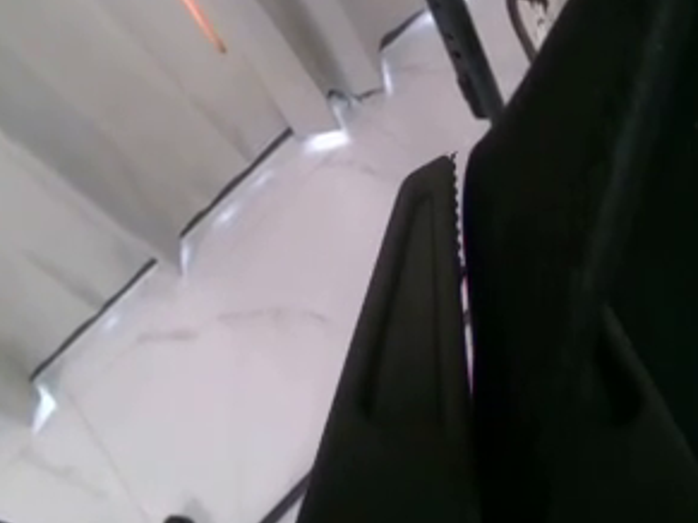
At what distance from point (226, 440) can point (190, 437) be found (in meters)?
0.07

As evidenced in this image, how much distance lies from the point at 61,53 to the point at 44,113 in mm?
105

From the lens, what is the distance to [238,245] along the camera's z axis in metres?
1.58

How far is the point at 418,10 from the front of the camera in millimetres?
1697

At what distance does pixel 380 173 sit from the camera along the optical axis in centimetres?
154.2

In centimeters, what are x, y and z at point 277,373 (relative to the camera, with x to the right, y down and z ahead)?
(-12.2, 19.3, 139.8)

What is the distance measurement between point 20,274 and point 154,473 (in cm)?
44.4

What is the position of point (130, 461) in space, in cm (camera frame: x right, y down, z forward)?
(-37.8, 34.9, 142.5)

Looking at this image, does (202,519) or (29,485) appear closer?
(202,519)

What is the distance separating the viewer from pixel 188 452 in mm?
1389

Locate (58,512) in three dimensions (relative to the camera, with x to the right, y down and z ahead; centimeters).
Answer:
(-50.1, 43.4, 142.7)

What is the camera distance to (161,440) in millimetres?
1423

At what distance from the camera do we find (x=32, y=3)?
1208 mm

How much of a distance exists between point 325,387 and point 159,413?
32.3 cm

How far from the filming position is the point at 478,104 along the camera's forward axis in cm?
90.1

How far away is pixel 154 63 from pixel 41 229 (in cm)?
36.3

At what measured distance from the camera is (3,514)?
1.47 metres

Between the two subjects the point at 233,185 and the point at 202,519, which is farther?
the point at 233,185

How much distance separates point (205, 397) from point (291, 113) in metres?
0.58

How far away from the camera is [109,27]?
4.282 feet
